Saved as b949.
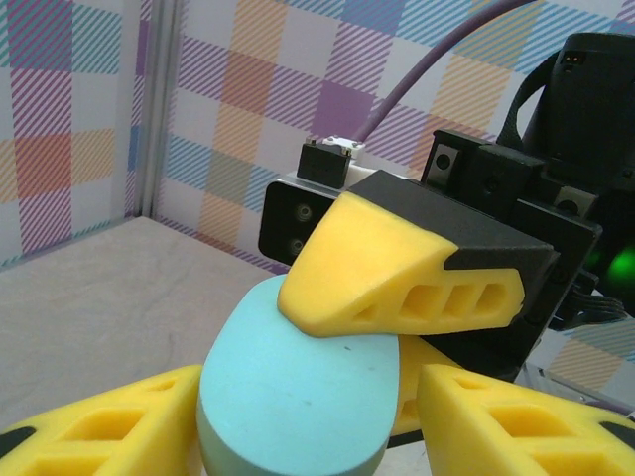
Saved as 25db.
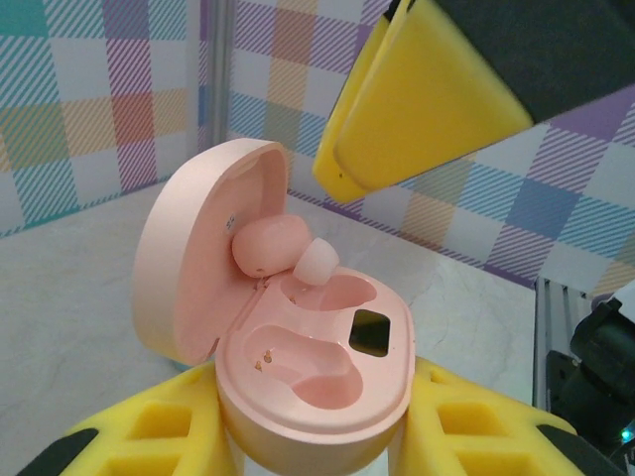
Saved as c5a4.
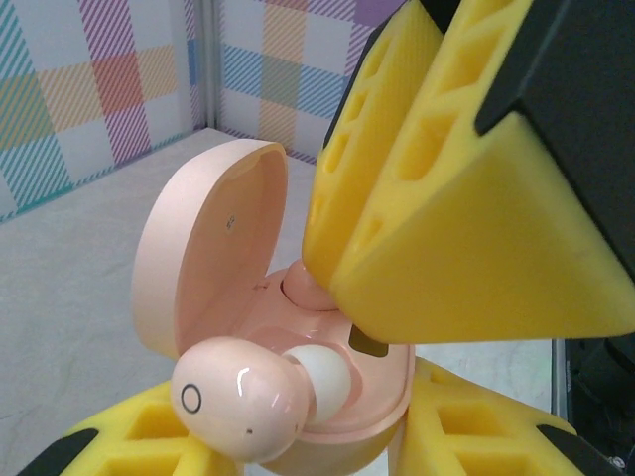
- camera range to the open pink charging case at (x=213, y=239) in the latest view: 7.2 cm
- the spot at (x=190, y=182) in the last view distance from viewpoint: 6.1 cm
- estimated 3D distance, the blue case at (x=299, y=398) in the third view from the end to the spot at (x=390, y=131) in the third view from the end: 60.9 cm
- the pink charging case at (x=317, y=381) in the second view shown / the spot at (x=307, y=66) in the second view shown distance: 78.2 cm
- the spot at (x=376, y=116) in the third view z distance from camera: 8.2 cm
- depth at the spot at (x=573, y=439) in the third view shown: 6.5 cm
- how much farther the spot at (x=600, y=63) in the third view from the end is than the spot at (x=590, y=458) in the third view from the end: 9.7 cm
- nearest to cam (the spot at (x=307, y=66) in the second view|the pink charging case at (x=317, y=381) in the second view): the pink charging case at (x=317, y=381) in the second view
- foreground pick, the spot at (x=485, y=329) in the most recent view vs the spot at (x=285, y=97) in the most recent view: the spot at (x=485, y=329) in the most recent view
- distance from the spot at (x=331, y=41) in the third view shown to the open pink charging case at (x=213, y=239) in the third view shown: 71.4 cm
